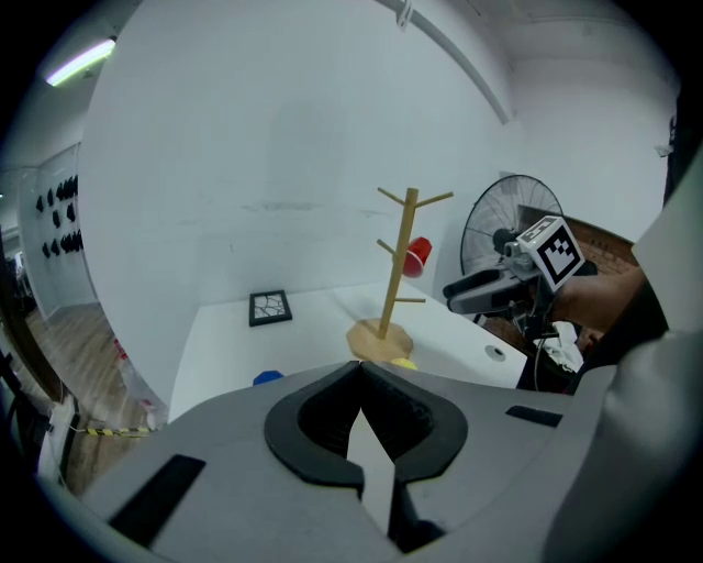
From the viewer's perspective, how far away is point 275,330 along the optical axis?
14.92 inches

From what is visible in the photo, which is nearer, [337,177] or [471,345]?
[471,345]

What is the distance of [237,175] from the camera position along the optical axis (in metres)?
0.34

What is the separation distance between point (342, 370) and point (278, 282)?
487mm

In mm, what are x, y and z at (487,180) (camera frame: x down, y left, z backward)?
(-720, -955, -901)

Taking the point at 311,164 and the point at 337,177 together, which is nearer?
the point at 311,164

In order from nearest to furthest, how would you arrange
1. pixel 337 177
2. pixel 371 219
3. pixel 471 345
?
pixel 471 345 < pixel 337 177 < pixel 371 219

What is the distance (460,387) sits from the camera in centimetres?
6.0

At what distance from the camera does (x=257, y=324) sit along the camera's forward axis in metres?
0.38

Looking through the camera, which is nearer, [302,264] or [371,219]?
[302,264]

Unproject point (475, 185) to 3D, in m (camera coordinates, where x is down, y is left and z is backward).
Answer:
(-0.612, -0.772, -0.841)

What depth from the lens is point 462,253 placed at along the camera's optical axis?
77.5 centimetres

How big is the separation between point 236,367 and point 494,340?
685 mm

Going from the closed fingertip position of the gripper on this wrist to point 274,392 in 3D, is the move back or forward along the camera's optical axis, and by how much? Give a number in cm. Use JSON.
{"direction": "back", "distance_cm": 4.6}

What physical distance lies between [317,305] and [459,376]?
0.42 meters

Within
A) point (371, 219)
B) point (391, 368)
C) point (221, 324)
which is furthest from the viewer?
point (371, 219)

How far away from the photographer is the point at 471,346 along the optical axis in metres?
0.39

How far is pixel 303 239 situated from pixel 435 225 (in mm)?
661

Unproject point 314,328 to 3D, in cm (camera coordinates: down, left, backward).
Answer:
(12.2, 10.2, -41.0)

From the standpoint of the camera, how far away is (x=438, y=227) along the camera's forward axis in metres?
0.80

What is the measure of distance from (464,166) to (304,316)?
43.22 inches

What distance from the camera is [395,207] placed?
0.63 m

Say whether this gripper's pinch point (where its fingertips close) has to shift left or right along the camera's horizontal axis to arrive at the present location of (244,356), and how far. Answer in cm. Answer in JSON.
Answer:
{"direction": "left", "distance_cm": 23.6}

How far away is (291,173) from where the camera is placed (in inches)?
16.10

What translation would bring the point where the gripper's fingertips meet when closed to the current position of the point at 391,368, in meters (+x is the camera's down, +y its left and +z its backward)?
(0.003, -0.015, 0.013)

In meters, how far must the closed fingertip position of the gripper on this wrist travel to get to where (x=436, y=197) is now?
0.26

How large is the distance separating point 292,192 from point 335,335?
414mm
